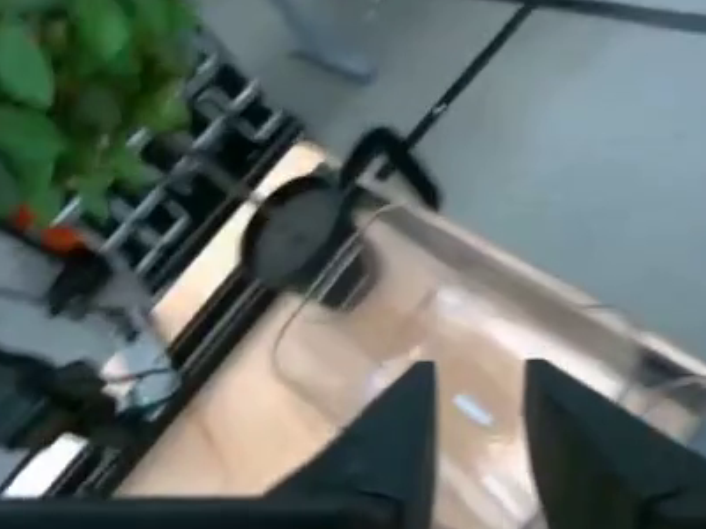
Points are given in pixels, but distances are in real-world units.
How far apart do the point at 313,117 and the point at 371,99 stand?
29.9 centimetres

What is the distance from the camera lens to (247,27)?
3.371 metres

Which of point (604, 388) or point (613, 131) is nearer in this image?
point (604, 388)

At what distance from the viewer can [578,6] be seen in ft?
6.204

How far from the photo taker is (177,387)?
0.647 m

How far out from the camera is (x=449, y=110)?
198.5 cm

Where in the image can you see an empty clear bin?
(470,353)

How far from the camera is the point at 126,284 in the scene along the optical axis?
2561mm

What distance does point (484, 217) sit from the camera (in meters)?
1.635

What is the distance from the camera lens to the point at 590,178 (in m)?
1.492

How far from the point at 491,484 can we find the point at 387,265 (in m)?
0.247

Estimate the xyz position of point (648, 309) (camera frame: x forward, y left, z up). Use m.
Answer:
(1.210, -0.669, -0.101)

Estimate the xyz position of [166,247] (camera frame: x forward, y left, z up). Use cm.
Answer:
(227.3, 70.2, 6.1)

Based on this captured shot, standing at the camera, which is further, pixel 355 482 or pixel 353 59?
pixel 353 59

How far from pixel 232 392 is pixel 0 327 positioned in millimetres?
2906

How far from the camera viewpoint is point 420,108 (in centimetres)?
208.2

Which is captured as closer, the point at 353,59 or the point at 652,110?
the point at 652,110

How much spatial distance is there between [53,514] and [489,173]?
1761mm
